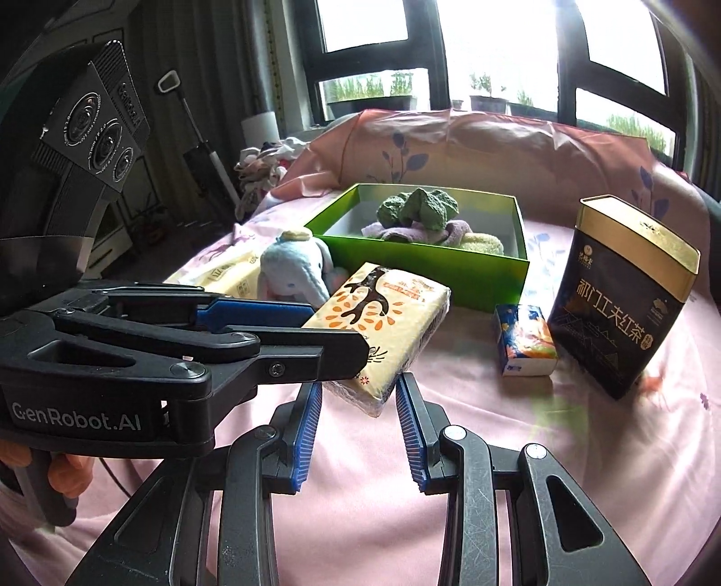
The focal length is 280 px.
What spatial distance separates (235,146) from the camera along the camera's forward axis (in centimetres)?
125.0

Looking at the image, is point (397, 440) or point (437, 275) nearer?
point (397, 440)

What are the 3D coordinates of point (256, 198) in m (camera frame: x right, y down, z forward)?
(-0.301, -0.328, 0.743)

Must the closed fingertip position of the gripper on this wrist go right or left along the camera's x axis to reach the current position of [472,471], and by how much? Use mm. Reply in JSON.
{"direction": "right", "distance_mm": 29}

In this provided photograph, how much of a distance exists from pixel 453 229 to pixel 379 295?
0.211m

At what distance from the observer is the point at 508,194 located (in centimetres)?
48.5

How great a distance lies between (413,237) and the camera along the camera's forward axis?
0.269 m

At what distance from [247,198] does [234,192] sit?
1.911 ft

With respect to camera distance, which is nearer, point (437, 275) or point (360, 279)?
point (360, 279)

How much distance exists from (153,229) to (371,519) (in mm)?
2505

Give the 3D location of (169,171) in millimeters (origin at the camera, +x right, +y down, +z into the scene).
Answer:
(-1467, -1066, 1604)

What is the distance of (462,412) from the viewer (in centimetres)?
19.7

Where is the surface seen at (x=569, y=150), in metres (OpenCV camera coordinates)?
(0.446, -0.333, 0.384)

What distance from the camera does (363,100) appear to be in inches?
43.77

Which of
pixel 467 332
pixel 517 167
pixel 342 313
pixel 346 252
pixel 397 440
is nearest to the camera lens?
pixel 342 313

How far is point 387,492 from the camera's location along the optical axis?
0.156 metres

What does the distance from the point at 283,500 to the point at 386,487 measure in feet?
0.238

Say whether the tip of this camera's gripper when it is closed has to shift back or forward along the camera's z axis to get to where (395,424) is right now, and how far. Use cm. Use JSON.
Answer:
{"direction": "forward", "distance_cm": 7.0}

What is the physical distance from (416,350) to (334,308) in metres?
0.043

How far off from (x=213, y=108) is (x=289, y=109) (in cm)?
48.6

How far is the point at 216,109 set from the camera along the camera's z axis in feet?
3.675

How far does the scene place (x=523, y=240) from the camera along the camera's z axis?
25.8 centimetres

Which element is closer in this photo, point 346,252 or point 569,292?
point 569,292

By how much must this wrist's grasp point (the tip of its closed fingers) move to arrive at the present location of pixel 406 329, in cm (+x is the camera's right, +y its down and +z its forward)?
(2.0, -2.7, -1.0)

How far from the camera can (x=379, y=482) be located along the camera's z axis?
0.163 m

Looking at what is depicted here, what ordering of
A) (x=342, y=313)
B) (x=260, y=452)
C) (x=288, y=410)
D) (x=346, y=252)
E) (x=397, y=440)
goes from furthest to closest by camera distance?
(x=346, y=252), (x=397, y=440), (x=342, y=313), (x=288, y=410), (x=260, y=452)

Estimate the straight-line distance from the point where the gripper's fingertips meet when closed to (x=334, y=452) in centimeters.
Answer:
9.1
